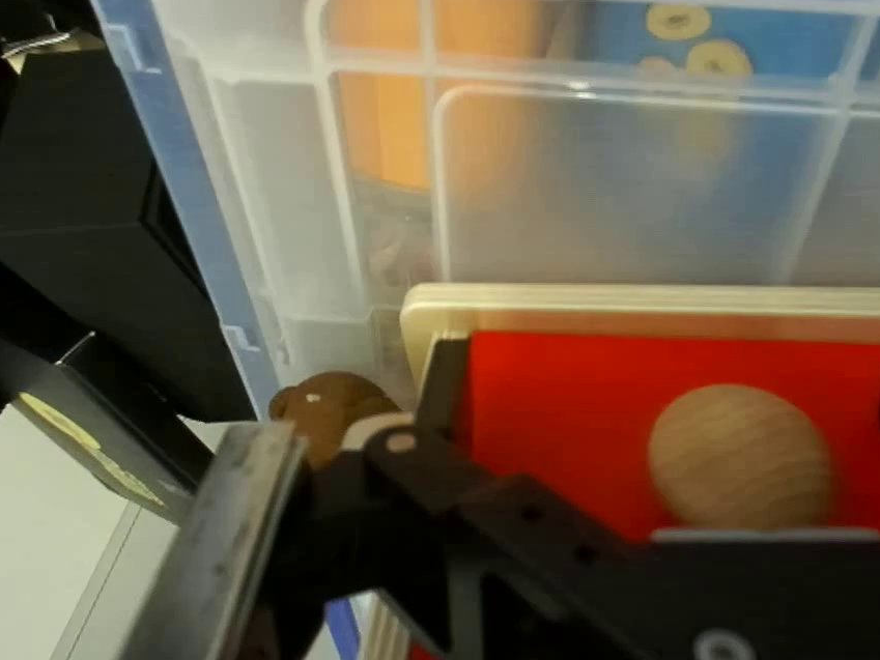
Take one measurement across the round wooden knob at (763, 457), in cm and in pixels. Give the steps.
Physical size ~ 3.7 cm
Edge pixels: (647, 457), (829, 457)
Size in pixels = 829 - 647 = 182 px
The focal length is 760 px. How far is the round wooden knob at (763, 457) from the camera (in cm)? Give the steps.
Distance = focal length * physical size / size in pixels = 760 * 3.7 / 182 = 15.5 cm
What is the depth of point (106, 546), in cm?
106.8
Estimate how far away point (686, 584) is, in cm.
7.7
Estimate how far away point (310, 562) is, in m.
0.114
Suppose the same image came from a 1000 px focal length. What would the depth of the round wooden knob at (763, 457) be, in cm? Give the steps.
Distance = focal length * physical size / size in pixels = 1000 * 3.7 / 182 = 20.3 cm
